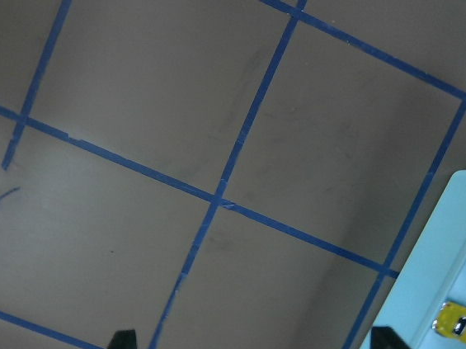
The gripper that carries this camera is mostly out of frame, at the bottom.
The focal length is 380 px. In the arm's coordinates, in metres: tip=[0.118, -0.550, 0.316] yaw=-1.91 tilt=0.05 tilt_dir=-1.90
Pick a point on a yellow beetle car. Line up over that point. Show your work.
Yellow beetle car: at (460, 323)
Where the gripper would land: (220, 221)
Error right in the image: about 0.299 m
Error up in the image: about -0.131 m
Image right, in the arm's axes = (cos(yaw), sin(yaw)) = (cos(-1.91), sin(-1.91)) = (-0.333, -0.943)
Image up, in the arm's axes = (-sin(yaw), cos(yaw)) = (0.943, -0.333)
Move = error right * image right + error up * image up = 0.299 * (-0.333, -0.943) + (-0.131) * (0.943, -0.333) = (-0.223, -0.238) m
Target = tip + move = (0.118, -0.550) + (-0.223, -0.238) = (-0.105, -0.788) m
Length of the move = sqrt((-0.223)^2 + (-0.238)^2) = 0.326 m
Already lined up (within 0.02 m)? 0.326 >= 0.02, so no
